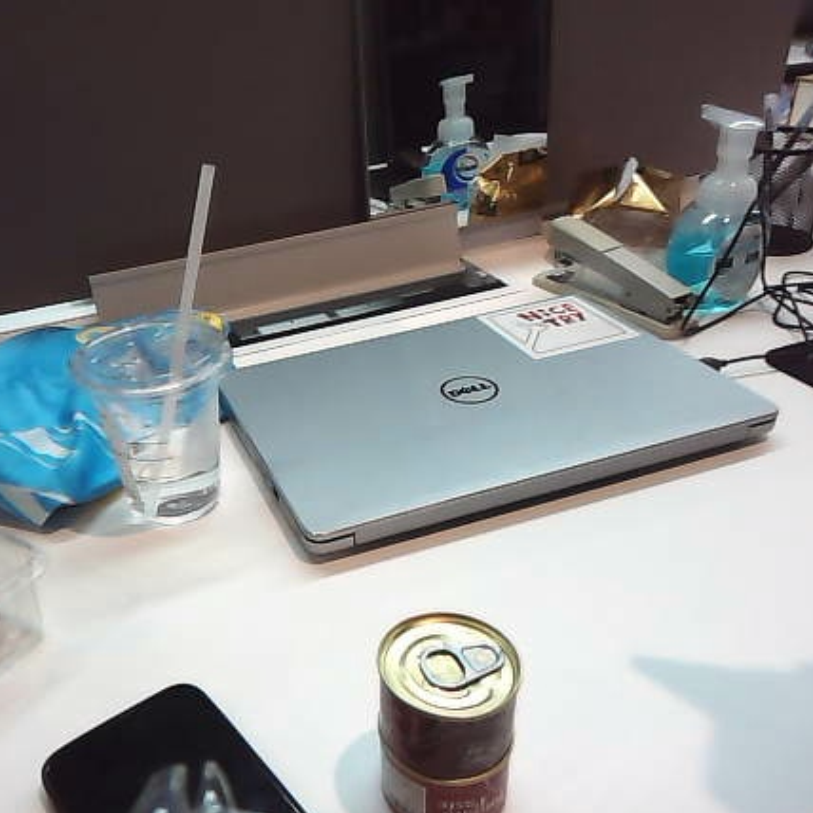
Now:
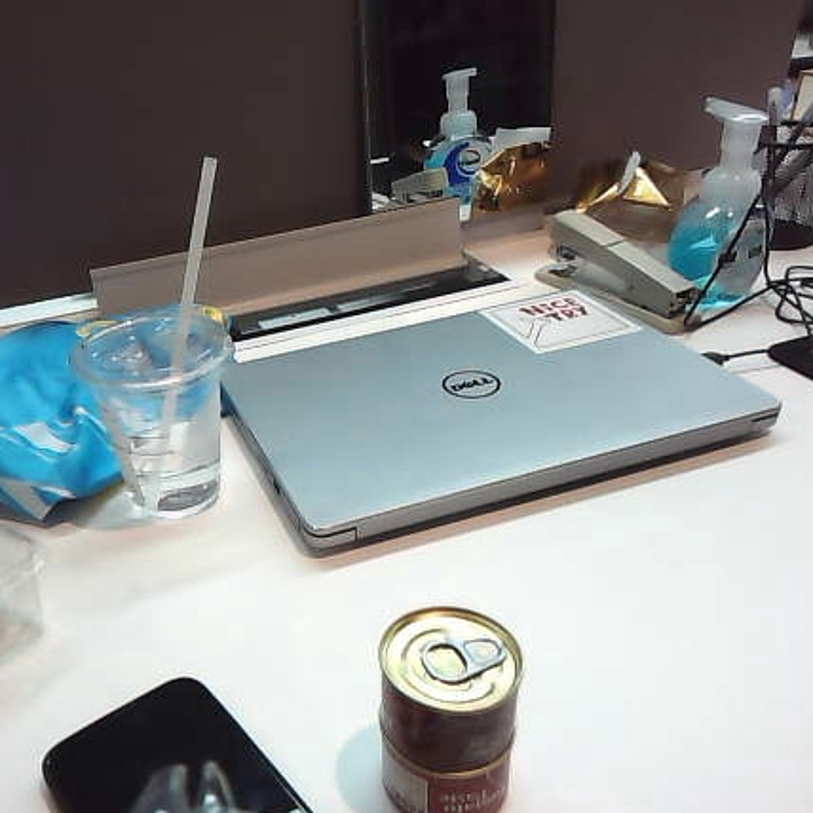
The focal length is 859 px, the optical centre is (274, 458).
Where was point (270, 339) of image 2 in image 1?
[269, 344]
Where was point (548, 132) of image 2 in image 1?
[544, 137]
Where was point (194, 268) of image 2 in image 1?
[192, 274]
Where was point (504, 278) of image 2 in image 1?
[502, 283]
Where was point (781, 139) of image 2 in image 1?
[777, 145]
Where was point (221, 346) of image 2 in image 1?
[219, 352]
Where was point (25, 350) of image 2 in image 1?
[25, 356]
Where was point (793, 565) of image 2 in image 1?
[790, 570]
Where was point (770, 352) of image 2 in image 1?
[767, 357]
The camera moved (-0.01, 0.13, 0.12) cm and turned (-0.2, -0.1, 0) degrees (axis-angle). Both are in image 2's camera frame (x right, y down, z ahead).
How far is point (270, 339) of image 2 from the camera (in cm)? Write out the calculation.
In image 1: (269, 344)
Lens distortion: small
With the camera's turn undone = (269, 344) rotated by (0.2, 0.1, 0) degrees = (270, 341)
Shift in y = 341 − 339 = 2 px, too small to triangulate
Estimated depth ≈ 73.5 cm
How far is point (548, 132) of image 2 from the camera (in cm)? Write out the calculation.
In image 1: (544, 137)
Lens distortion: small
With the camera's turn undone = (544, 137) rotated by (0.2, 0.1, 0) degrees = (546, 133)
Shift in x = 546 − 548 = -2 px, too small to triangulate
Estimated depth ≈ 87.0 cm
